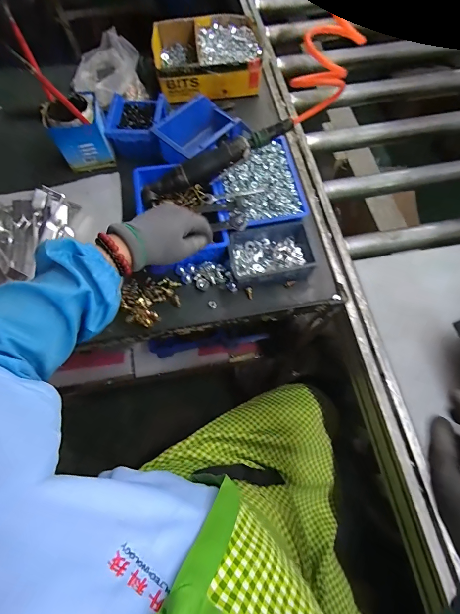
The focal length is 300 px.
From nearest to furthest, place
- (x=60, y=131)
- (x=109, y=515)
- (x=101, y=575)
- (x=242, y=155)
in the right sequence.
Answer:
(x=101, y=575) < (x=109, y=515) < (x=242, y=155) < (x=60, y=131)

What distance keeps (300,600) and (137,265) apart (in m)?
0.349

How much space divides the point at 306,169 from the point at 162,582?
69.7 centimetres

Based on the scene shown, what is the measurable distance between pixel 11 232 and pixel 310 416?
0.664m

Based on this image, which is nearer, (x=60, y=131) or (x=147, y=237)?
(x=147, y=237)

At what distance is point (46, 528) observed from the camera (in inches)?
6.84

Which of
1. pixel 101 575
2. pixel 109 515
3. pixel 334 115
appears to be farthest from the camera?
pixel 334 115

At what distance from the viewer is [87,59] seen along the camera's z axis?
0.702m

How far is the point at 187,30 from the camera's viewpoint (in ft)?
2.450

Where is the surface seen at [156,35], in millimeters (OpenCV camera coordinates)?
(-177, -647, 719)

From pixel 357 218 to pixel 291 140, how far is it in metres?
0.496

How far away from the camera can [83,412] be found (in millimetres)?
930

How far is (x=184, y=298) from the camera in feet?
1.756

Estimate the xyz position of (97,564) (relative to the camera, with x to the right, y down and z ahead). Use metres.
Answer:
(-0.075, 0.147, 0.171)

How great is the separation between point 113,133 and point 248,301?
0.432 metres

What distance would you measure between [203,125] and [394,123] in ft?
1.546

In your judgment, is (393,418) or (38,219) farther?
(38,219)

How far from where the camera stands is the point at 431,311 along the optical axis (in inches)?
20.63

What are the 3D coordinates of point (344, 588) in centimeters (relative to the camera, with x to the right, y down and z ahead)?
(20.7, 51.0, 54.5)

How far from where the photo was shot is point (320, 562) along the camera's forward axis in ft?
1.715

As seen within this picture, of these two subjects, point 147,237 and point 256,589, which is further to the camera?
point 147,237

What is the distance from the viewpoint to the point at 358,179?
67.2 centimetres

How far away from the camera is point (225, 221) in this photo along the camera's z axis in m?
0.506
